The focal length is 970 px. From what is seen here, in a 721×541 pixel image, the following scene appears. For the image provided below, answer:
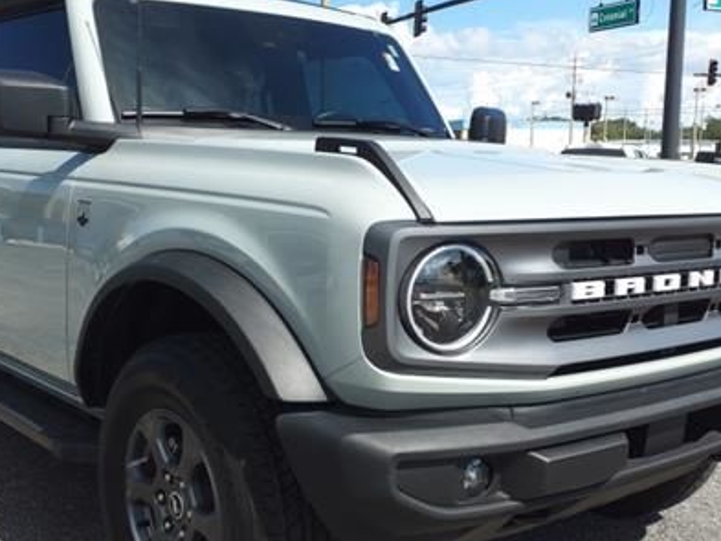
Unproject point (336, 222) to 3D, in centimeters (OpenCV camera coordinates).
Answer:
(-5, -11, 221)

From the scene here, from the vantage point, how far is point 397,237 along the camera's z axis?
2.10 metres

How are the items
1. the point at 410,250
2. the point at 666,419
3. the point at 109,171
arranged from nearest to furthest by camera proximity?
the point at 410,250 < the point at 666,419 < the point at 109,171

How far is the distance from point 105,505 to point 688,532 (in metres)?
2.19

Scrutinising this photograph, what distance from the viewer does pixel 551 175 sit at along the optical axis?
2.55 meters

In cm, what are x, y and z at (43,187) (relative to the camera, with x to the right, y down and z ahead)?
(-110, -29, 332)

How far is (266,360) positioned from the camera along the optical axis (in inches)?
88.6

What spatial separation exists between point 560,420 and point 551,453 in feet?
0.33

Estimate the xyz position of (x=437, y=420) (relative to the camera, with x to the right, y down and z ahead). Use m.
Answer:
(0.17, 0.34, 2.19)

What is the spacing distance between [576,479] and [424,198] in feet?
2.41

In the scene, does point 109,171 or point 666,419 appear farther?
point 109,171

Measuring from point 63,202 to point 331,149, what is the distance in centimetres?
121

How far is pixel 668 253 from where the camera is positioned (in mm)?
2622

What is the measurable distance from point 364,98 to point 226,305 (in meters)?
1.84

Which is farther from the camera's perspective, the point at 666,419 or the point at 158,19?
the point at 158,19

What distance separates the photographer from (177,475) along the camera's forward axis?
2640 millimetres

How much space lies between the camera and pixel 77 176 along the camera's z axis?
315cm

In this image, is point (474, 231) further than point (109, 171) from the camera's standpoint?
No

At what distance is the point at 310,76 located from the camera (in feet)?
12.6

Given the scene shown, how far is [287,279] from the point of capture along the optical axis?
2.31 m

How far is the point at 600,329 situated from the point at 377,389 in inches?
26.0

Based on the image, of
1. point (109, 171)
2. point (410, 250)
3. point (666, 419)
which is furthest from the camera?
point (109, 171)

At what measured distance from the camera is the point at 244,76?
3.61m
